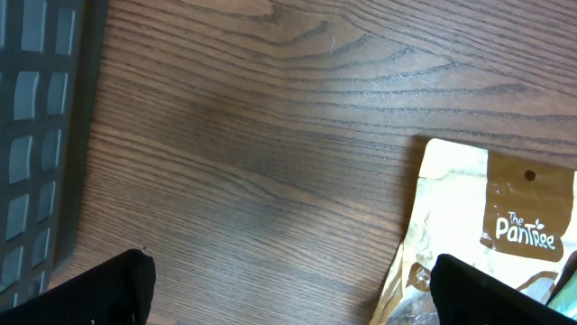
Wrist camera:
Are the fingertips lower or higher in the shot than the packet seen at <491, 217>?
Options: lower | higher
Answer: lower
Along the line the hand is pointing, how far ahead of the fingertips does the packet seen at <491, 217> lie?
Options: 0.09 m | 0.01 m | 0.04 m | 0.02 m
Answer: 0.09 m
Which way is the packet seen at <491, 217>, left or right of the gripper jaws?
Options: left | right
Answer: right
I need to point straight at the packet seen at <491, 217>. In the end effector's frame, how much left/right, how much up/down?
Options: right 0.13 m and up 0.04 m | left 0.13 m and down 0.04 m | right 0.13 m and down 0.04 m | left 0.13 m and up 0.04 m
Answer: right 0.13 m and down 0.04 m
